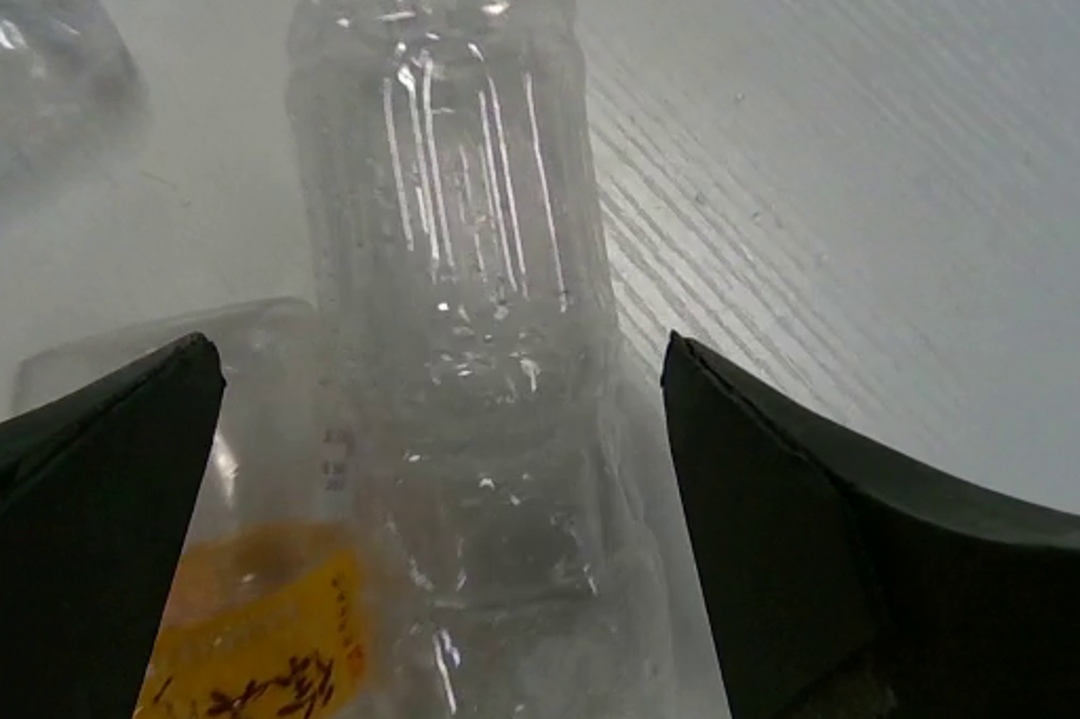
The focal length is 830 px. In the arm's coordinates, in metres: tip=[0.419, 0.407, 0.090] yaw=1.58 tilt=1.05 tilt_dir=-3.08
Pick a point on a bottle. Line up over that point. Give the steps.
Bottle: pixel (435, 91)
Where the gripper would land: (472, 366)
Offset right in the picture ≈ -0.009 m
Offset up in the picture ≈ 0.072 m
Picture right, in the arm's axes = (cos(yaw), sin(yaw)) = (cos(1.58), sin(1.58)) = (-0.009, 1.000)
Picture up, in the arm's axes = (-sin(yaw), cos(yaw)) = (-1.000, -0.009)
Move = offset right × picture right + offset up × picture up = -0.009 × (-0.009, 1.000) + 0.072 × (-1.000, -0.009) = (-0.072, -0.010) m
Goal = tip + move = (0.419, 0.407) + (-0.072, -0.010) = (0.347, 0.397) m
Distance to move = √((-0.072)² + (-0.010)²) = 0.073 m
Already lined up (within 0.02 m)? 0.073 ≥ 0.02, so no
